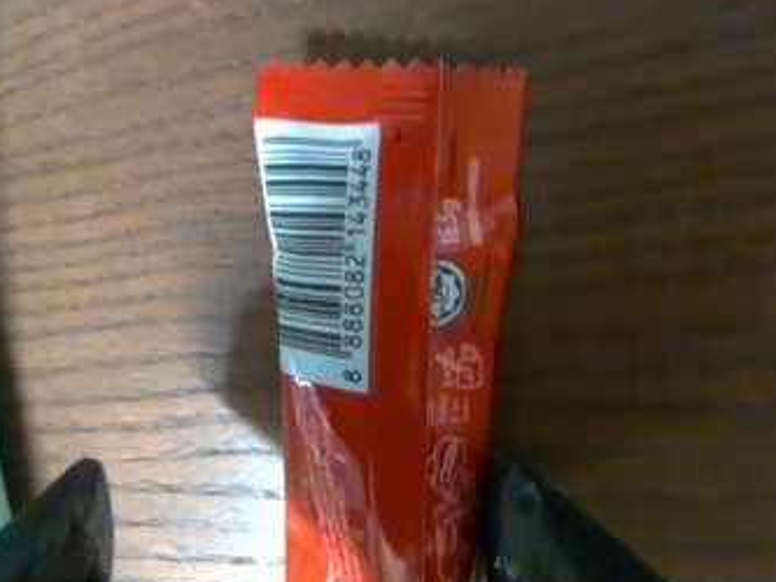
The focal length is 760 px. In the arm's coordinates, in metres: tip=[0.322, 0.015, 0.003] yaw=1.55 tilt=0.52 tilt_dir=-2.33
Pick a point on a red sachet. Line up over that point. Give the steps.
Red sachet: at (390, 140)
Where the gripper would land: (295, 507)
Gap right in the picture: about 0.012 m
Gap up in the picture: about 0.047 m
Picture right, in the arm's axes = (cos(yaw), sin(yaw)) = (cos(1.55), sin(1.55)) = (0.021, 1.000)
Picture up, in the arm's axes = (-sin(yaw), cos(yaw)) = (-1.000, 0.021)
Move = gap right * picture right + gap up * picture up = 0.012 * (0.021, 1.000) + 0.047 * (-1.000, 0.021) = (-0.047, 0.013) m
Target = tip + move = (0.322, 0.015) + (-0.047, 0.013) = (0.275, 0.028) m
Length of the move = sqrt((-0.047)^2 + 0.013^2) = 0.049 m
Lined up already (within 0.02 m)? 0.049 >= 0.02, so no
